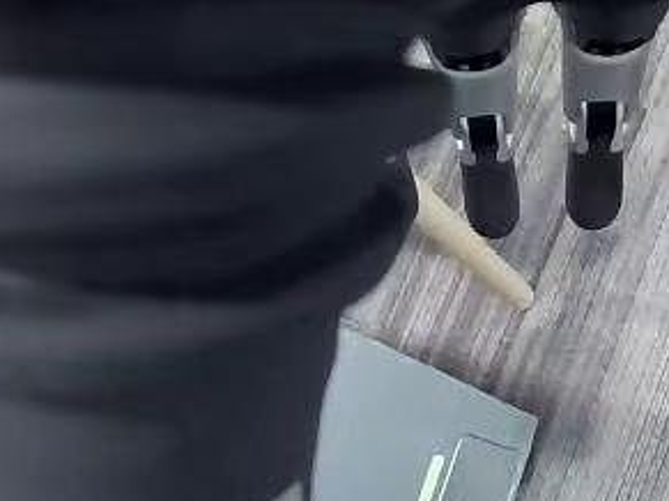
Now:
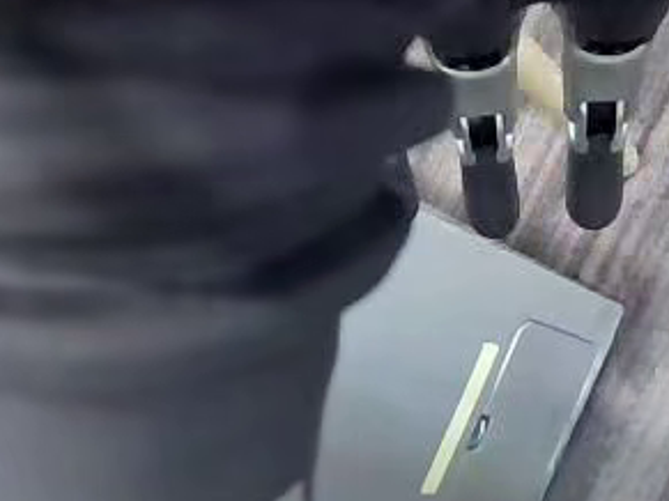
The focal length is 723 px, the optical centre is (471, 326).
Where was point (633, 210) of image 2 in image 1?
[531, 337]
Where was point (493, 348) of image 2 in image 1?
[439, 459]
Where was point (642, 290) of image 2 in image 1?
[549, 403]
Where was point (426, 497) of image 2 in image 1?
out of view
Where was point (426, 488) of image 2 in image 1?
out of view
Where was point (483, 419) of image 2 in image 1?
out of view
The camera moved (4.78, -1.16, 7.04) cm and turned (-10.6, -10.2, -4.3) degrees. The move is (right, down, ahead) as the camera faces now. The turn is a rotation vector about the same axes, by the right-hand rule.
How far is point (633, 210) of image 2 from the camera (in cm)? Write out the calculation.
Same point in image 1: (531, 337)
Lens distortion: small
Corrected for the turn = (531, 337) rotated by (10.6, 10.2, 4.3) degrees = (670, 210)
Shift in x = 670 - 633 = 37 px
Pixels from centre = 670 - 471 = 199 px
Depth = (focal length * move right - pixels from centre * move ahead) / shift = (723 * 4.78 - 199 * 7.04) / 37 = (3455.94 - 1400.96) / 37 = 2054.98 / 37 = 55.5 cm
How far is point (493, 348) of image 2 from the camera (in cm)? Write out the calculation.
Same point in image 1: (439, 459)
Lens distortion: small
Corrected for the turn = (439, 459) rotated by (10.6, 10.2, 4.3) degrees = (563, 326)
Shift in x = 563 - 493 = 70 px
Pixels from centre = 563 - 471 = 92 px
Depth = (focal length * move right - pixels from centre * move ahead) / shift = (723 * 4.78 - 92 * 7.04) / 70 = (3455.94 - 647.68) / 70 = 2808.26 / 70 = 40.1 cm
